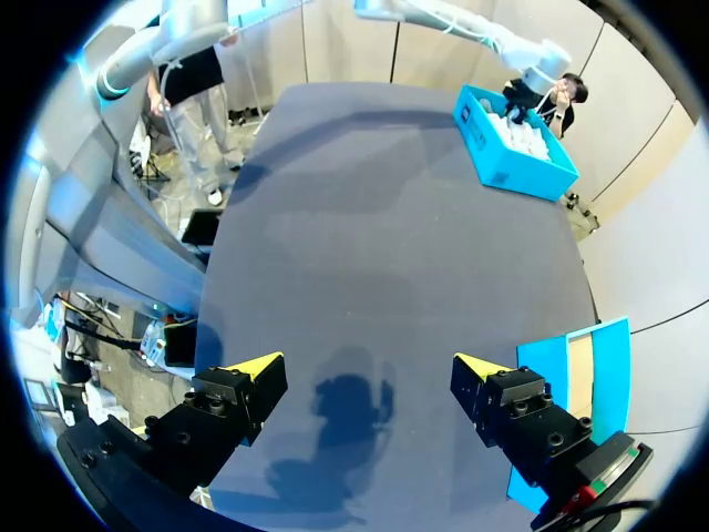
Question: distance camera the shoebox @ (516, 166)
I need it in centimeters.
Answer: 45.2 cm.

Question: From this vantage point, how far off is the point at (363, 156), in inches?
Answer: 21.4 in.

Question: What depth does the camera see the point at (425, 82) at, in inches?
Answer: 51.8 in.

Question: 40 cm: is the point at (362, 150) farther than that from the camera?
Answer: Yes.

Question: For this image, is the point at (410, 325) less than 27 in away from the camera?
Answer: Yes.

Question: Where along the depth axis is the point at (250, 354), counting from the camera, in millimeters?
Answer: 363 mm.

